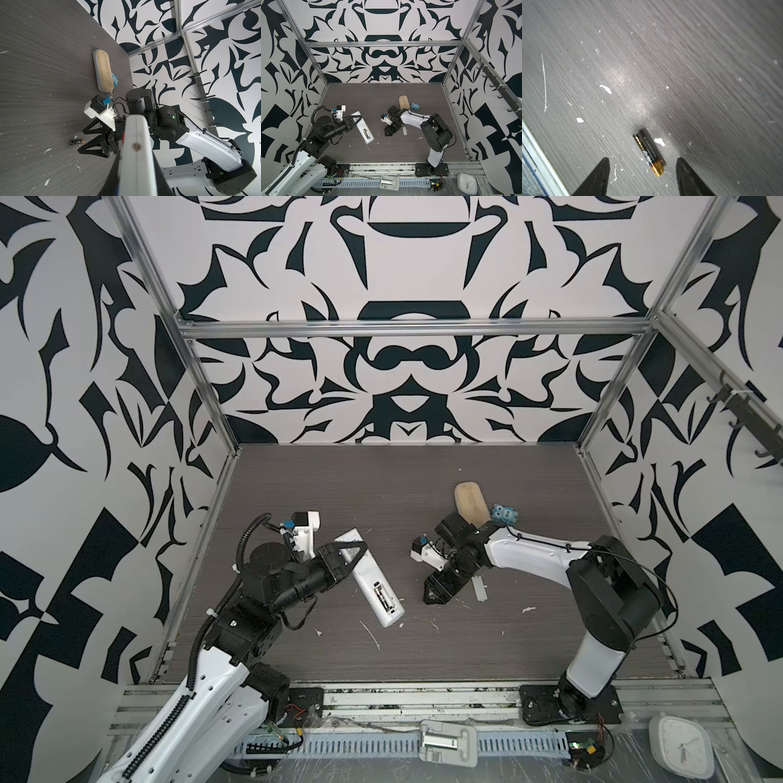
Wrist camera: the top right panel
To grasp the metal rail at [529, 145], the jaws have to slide left.
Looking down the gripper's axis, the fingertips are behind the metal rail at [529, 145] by 90 mm.
